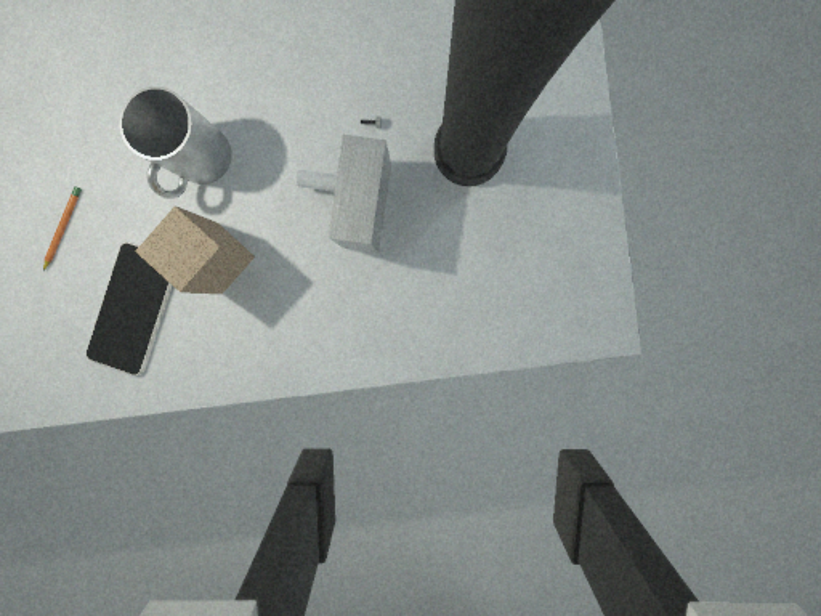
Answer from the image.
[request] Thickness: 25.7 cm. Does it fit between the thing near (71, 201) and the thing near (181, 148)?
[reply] Nope.
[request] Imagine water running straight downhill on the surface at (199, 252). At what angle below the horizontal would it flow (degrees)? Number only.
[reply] 1
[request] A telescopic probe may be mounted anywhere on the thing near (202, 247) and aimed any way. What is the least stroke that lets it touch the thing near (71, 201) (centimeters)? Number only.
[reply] 15.8
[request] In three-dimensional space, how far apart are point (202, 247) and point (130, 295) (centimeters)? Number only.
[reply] 17.2
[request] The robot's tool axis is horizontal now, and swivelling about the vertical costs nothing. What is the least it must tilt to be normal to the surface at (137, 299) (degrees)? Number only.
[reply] 90
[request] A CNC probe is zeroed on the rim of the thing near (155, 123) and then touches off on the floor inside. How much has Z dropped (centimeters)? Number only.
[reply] 9.6
